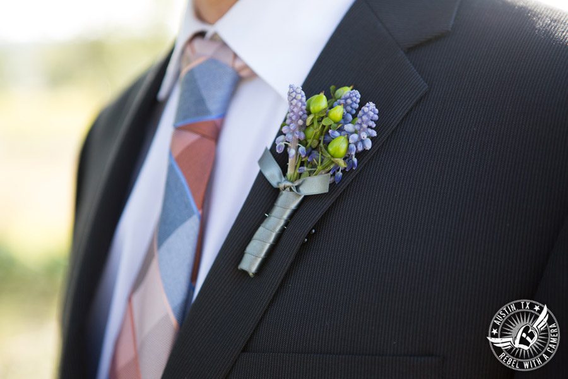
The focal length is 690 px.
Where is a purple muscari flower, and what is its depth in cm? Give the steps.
Position in the image: (295, 117)
Edge pixels: (290, 158), (298, 86)
Size in pixels = sqrt((298 - 290)**2 + (158 - 86)**2) = 72 px
True size ~ 3.5 cm
Depth = focal length * true size / size in pixels = 690 * 3.5 / 72 = 33.5 cm
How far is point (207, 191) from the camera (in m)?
0.400
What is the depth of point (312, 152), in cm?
33.7
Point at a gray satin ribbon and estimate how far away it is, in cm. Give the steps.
Position in the image: (278, 210)
Edge pixels: (248, 273), (296, 180)
Size in pixels = sqrt((296 - 248)**2 + (273 - 180)**2) = 105 px
True size ~ 5.1 cm
Depth = focal length * true size / size in pixels = 690 * 5.1 / 105 = 33.5 cm
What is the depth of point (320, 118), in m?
0.336
